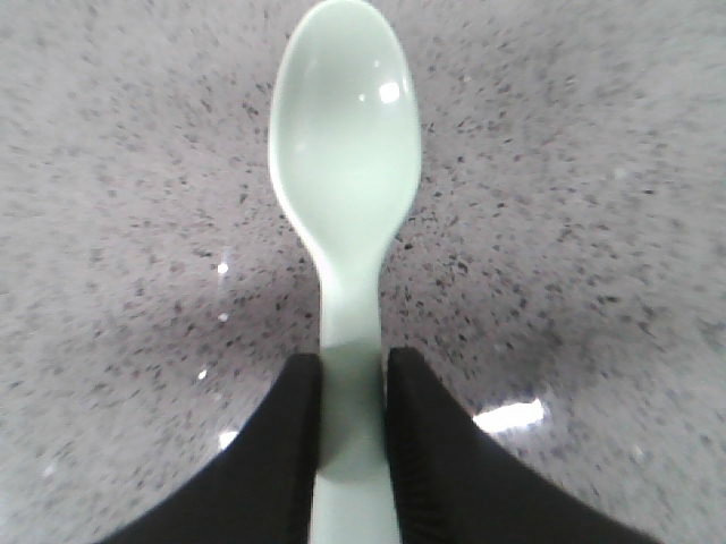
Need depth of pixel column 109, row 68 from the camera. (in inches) 7.7 in
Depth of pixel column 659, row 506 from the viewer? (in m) 0.178 m
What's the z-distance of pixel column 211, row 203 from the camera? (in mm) 191 mm
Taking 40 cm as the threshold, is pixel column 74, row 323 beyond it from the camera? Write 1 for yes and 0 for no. 0
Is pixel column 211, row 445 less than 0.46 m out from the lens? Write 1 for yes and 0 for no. 1
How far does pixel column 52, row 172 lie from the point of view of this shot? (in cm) 19.5 cm
